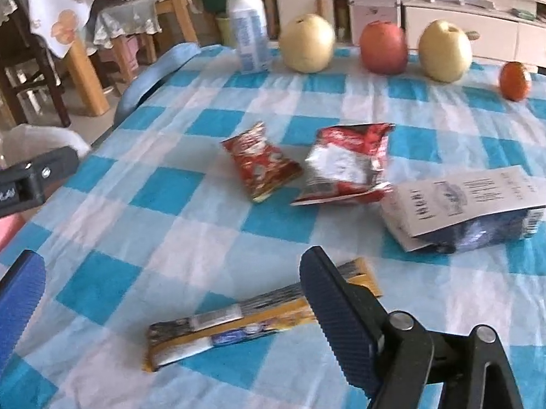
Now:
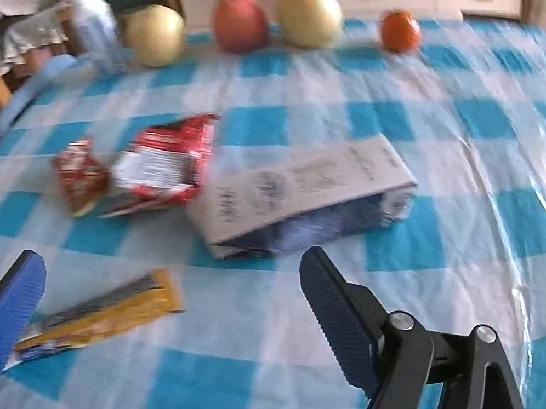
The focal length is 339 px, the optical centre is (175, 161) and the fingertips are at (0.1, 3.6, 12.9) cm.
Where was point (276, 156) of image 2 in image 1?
[437, 171]
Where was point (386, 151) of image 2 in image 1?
[525, 179]
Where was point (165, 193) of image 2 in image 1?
[368, 188]
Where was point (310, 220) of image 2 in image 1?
[480, 224]
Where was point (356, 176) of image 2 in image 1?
[510, 194]
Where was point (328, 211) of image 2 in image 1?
[493, 218]
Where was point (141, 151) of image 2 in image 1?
[328, 147]
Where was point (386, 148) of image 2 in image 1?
[524, 177]
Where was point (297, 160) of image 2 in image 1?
[461, 176]
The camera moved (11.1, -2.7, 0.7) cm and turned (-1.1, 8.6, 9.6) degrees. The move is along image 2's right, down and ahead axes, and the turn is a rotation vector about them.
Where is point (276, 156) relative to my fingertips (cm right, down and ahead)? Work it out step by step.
Same point in image 1: (437, 171)
Lens distortion: too large to triangulate
Estimated depth ≈ 25.8 cm
Right of the camera ≈ 7.9 cm
Down from the camera ≈ -0.3 cm
Offset = (right, down, depth) - fingertips = (7.9, -0.3, 25.8) - (0.1, 3.6, 12.9) = (7.8, -3.9, 12.9) cm
Between the fingers? no
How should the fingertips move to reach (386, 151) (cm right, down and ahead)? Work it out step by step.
Same point in image 1: (525, 179)
Lens distortion: too large to triangulate
Estimated depth ≈ 18.6 cm
Right of the camera ≈ 13.4 cm
Down from the camera ≈ -0.6 cm
Offset = (right, down, depth) - fingertips = (13.4, -0.6, 18.6) - (0.1, 3.6, 12.9) = (13.3, -4.2, 5.7) cm
Between the fingers? no
